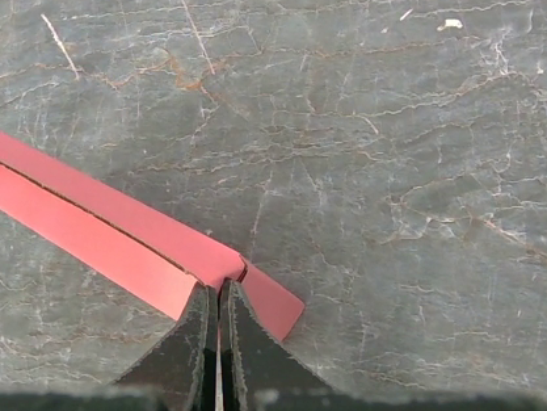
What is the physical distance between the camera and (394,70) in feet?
0.850

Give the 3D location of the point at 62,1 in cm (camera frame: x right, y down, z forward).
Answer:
(-14.1, -13.6, 33.6)

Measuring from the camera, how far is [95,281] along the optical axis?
25.2cm

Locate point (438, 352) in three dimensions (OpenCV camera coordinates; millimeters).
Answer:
(65, 58, 206)

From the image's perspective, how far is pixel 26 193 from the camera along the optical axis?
0.576 feet

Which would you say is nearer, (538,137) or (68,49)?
(538,137)

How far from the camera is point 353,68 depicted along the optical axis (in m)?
0.265

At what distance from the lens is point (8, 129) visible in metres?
0.305

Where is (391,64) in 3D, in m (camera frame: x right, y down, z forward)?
(0.057, -0.068, 0.260)

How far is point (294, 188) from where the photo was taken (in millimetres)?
247

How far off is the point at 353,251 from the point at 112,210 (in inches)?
4.36

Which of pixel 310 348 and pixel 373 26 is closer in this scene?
pixel 310 348

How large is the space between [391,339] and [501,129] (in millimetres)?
104

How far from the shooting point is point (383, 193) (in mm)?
236

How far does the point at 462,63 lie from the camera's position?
0.252 meters

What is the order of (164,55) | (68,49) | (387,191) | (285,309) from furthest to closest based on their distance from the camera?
(68,49) > (164,55) > (387,191) > (285,309)

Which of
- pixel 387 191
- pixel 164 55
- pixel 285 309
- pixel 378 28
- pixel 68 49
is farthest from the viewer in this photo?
pixel 68 49

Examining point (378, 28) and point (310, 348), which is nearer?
point (310, 348)

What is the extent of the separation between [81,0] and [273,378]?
324mm

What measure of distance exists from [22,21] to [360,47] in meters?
0.229

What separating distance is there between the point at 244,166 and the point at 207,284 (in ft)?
0.411

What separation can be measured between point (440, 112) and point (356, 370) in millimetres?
123

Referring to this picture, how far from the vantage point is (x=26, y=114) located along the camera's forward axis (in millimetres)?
306
